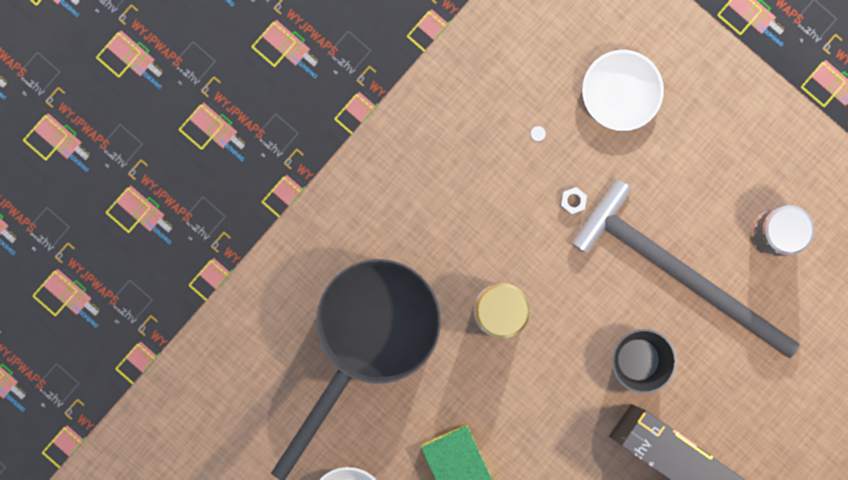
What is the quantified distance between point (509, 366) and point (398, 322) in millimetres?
168

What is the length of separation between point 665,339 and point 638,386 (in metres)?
0.079

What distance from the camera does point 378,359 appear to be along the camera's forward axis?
8.512 feet

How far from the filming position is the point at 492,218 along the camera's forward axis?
102.60 inches

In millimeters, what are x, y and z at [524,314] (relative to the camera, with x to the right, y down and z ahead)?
(136, 101, 2491)

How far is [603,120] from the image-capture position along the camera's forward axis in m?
2.588

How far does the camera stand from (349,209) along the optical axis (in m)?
2.607

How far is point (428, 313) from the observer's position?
8.520 feet

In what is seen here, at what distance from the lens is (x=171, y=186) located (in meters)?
3.304

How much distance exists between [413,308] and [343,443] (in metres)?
0.214

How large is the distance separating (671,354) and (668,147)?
29.9cm

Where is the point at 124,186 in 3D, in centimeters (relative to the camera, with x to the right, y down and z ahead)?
(-53.7, -9.6, 330.4)

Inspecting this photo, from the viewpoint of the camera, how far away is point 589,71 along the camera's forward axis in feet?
8.478

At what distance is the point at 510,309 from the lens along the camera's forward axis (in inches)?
98.08
